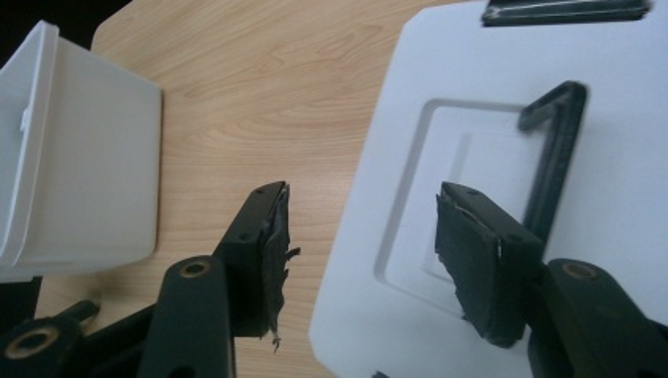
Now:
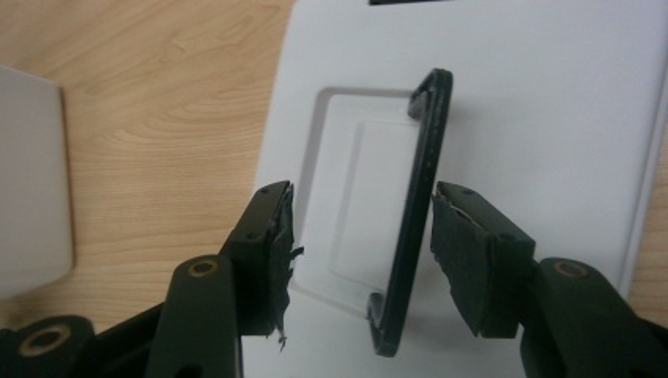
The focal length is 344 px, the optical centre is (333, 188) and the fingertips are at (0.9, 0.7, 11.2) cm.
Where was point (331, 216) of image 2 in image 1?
[428, 219]
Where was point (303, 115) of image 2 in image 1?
[407, 124]
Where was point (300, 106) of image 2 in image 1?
[405, 115]
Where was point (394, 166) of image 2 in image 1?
[501, 175]
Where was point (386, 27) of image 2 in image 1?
[501, 47]
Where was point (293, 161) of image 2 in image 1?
[394, 166]
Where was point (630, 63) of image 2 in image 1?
out of view
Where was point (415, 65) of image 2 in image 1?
[530, 82]
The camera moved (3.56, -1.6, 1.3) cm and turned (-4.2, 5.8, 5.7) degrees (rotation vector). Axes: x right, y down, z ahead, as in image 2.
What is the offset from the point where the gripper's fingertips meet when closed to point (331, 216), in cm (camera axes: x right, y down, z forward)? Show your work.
Same point in image 1: (428, 219)
Lens distortion: small
Without the rotation = (428, 219) rotated by (4.2, -5.8, -5.7) degrees = (393, 186)
Shift in x = 393 − 331 = 62 px
Pixels from centre = 393 − 333 = 60 px
Depth = (focal length × move right − pixels from centre × move ahead) / shift = (344 × 3.56 − 60 × 1.3) / 62 = (1224.64 − 78) / 62 = 1146.64 / 62 = 18.5 cm
Right of the camera = (x − centre x) × depth / focal length = (331 − 333) × 18.5 / 344 = -0.1 cm
Down from the camera = (y − centre y) × depth / focal length = (216 − 188) × 18.5 / 344 = 1.5 cm
From the fingertips = (right, down, depth) − fingertips = (-0.1, 1.5, 18.5) − (0.9, 0.7, 11.2) = (-1.0, 0.8, 7.3) cm
Would closing now pinch that exact spot? no
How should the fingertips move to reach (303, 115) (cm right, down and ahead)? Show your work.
Same point in image 1: (407, 124)
Lens distortion: small
Without the rotation = (407, 124) rotated by (4.2, -5.8, -5.7) degrees = (364, 93)
Shift in x = 364 − 303 = 61 px
Pixels from centre = 364 − 333 = 31 px
Depth = (focal length × move right − pixels from centre × move ahead) / shift = (344 × 3.56 − 31 × 1.3) / 61 = (1224.64 − 40.3) / 61 = 1184.34 / 61 = 19.4 cm
Right of the camera = (x − centre x) × depth / focal length = (303 − 333) × 19.4 / 344 = -1.7 cm
Down from the camera = (y − centre y) × depth / focal length = (115 − 188) × 19.4 / 344 = -4.1 cm
From the fingertips = (right, down, depth) − fingertips = (-1.7, -4.1, 19.4) − (0.9, 0.7, 11.2) = (-2.6, -4.8, 8.2) cm
Would closing now pinch that exact spot? no
